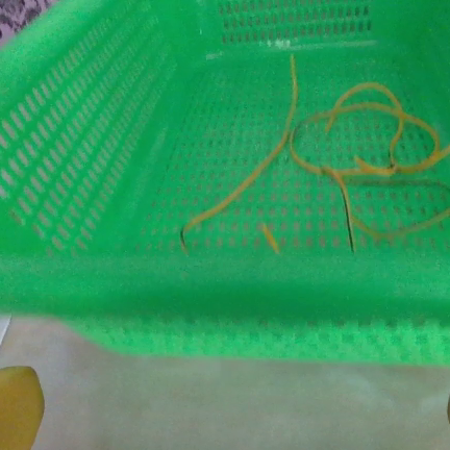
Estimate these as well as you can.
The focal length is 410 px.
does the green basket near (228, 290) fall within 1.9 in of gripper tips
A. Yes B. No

A. Yes

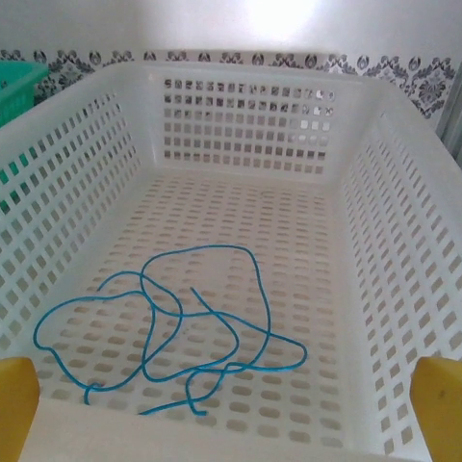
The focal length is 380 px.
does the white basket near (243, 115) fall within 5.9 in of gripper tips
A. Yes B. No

B. No

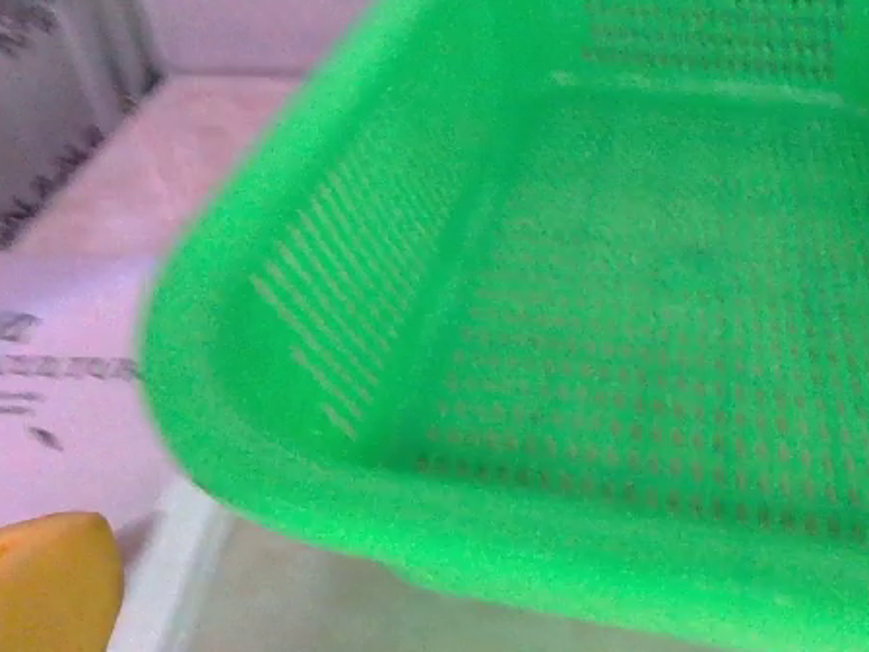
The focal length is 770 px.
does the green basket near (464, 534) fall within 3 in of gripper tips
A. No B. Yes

B. Yes

